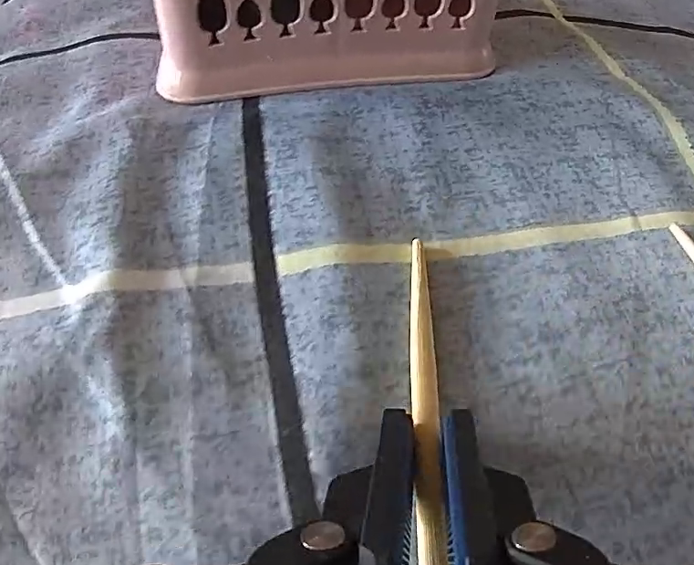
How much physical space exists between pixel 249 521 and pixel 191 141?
0.131 m

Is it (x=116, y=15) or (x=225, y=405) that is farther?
(x=116, y=15)

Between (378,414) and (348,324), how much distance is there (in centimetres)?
2.6

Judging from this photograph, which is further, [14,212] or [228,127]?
[228,127]

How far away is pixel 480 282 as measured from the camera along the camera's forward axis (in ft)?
0.512

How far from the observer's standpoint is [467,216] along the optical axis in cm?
17.2

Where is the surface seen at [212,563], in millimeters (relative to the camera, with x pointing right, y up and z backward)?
(-31, -60, -109)

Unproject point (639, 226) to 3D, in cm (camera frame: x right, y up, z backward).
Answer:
(9.8, 1.9, -17.1)

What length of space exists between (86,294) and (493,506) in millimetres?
122

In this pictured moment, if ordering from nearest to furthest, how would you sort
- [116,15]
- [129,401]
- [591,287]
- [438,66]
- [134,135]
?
[129,401]
[591,287]
[134,135]
[438,66]
[116,15]

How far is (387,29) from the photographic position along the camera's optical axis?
207 millimetres

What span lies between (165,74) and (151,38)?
0.049 meters

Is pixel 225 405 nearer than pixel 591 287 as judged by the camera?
Yes

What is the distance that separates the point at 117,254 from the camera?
0.517ft

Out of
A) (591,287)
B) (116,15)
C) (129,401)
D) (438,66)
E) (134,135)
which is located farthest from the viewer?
(116,15)

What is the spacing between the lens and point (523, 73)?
230 millimetres

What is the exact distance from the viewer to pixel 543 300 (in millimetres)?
152

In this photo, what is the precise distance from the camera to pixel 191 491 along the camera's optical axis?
0.119m

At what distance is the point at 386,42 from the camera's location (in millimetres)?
211

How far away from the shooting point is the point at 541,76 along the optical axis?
22.9cm

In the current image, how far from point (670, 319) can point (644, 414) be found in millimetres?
36

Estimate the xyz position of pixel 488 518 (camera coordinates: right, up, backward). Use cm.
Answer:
(2.2, -3.8, -8.2)

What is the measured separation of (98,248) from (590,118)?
189 mm
